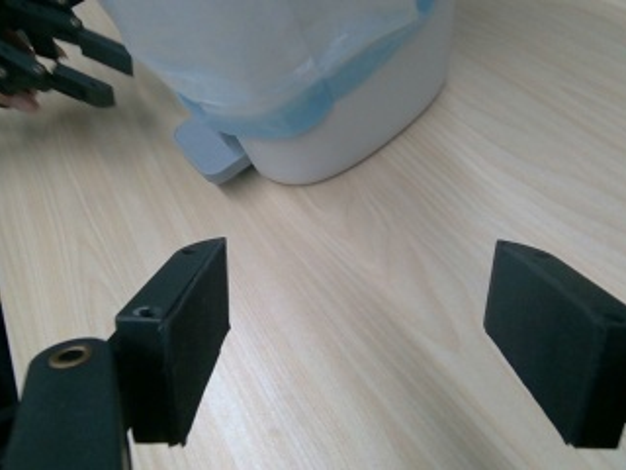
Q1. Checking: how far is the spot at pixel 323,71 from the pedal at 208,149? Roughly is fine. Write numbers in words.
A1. five inches

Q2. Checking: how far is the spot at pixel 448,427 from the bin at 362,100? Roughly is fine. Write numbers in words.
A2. seven inches

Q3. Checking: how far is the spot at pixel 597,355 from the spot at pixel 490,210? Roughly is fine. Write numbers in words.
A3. eight inches

